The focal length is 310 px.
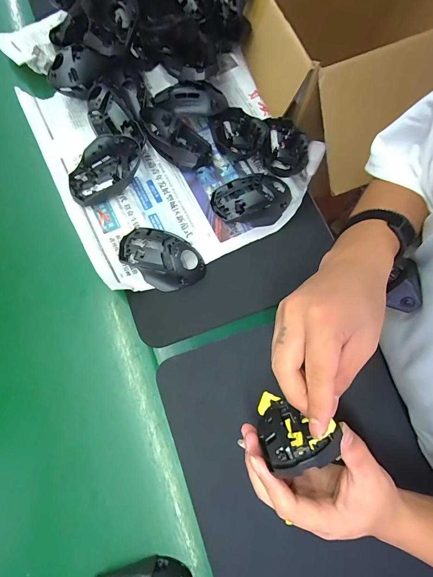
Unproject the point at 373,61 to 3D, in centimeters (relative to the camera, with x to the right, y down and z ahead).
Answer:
(23.5, -34.0, 50.4)

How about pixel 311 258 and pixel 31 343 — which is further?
pixel 311 258

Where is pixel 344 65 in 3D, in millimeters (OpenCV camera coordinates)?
(181, -318, 477)

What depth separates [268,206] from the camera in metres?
0.450

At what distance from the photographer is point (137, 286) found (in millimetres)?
414

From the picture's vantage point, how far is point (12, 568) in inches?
13.38

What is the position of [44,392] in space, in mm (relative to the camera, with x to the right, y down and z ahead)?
(-231, 140, 401)

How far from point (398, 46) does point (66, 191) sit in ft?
1.758

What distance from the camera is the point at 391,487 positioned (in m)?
0.250

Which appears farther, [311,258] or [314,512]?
[311,258]

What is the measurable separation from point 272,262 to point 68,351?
1.022ft

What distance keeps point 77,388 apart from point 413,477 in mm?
430

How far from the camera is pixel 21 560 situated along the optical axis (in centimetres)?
34.1

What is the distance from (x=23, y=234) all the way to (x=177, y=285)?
23.7 cm

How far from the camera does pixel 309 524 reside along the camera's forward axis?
0.229 metres

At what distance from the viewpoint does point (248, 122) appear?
1.592 ft

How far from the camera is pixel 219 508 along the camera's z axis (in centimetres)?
35.8

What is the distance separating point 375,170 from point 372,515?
34.0 centimetres

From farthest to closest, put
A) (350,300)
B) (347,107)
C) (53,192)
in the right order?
1. (347,107)
2. (53,192)
3. (350,300)

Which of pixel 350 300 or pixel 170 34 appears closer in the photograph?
pixel 350 300

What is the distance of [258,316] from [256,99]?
0.352m

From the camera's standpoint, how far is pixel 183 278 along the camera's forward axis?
417 millimetres

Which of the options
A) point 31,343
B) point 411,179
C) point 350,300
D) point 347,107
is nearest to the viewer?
point 350,300
